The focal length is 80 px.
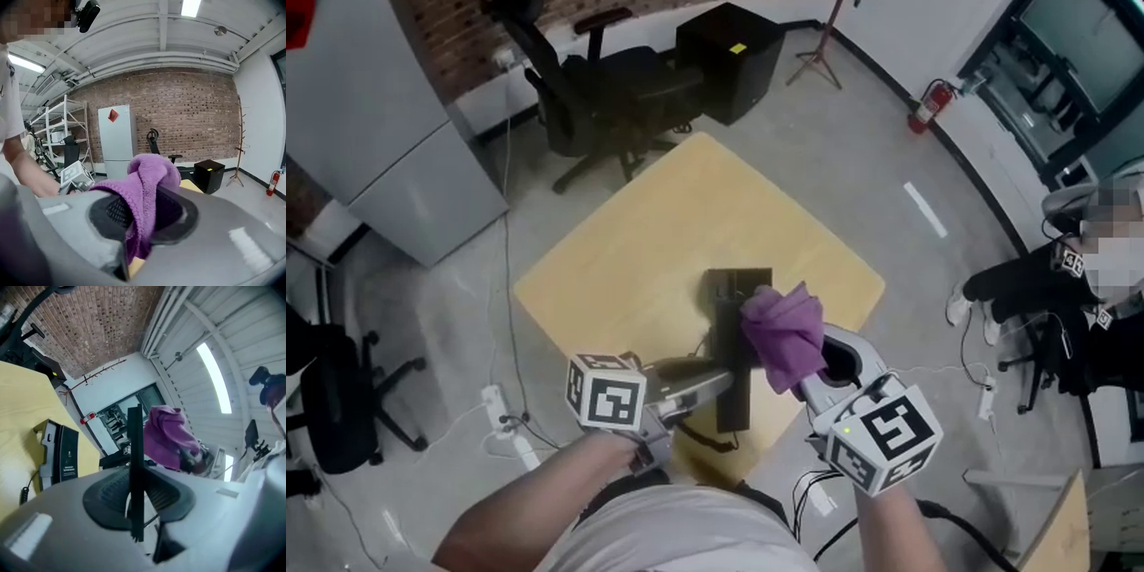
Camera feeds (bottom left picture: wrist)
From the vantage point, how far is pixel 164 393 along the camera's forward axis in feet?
8.311

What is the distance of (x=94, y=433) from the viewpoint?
224.3 centimetres

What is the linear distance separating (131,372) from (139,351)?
81.3 cm

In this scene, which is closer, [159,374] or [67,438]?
[67,438]

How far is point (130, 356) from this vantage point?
6.540ft

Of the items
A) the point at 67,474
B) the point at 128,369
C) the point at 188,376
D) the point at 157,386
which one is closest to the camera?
the point at 67,474

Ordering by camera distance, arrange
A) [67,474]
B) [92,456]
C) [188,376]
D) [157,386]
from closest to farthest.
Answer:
[67,474] → [92,456] → [188,376] → [157,386]

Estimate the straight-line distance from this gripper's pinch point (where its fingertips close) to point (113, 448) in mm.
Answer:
2605

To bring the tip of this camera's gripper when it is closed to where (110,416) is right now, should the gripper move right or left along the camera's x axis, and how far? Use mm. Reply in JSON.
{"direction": "left", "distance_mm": 947}

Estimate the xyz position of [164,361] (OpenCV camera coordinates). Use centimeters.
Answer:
(67.1, -190.9, 199.4)

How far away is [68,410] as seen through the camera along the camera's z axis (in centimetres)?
148.3

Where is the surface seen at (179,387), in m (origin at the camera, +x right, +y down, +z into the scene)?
(1.072, -1.153, 2.171)

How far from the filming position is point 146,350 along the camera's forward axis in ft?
5.660

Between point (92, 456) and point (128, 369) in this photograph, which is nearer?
point (92, 456)

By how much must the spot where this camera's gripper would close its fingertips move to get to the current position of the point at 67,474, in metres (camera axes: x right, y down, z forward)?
(-0.179, 0.067, 0.033)

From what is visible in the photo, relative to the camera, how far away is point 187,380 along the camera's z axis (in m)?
1.814

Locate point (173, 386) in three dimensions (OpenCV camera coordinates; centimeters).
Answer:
(94.8, -127.6, 235.8)

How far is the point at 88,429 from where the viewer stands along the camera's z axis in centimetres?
215.8

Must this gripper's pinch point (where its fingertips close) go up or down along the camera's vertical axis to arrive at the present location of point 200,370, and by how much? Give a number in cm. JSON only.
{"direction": "up", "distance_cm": 122.3}

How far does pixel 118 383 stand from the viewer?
208.0 cm

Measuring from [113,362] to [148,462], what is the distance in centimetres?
294.1

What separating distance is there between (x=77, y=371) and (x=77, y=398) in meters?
0.716

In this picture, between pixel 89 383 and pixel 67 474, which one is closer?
pixel 67 474

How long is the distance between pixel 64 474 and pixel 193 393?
2490mm

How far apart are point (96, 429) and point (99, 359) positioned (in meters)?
1.911

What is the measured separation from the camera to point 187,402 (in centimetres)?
224.8

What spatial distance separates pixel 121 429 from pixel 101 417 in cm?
67.9
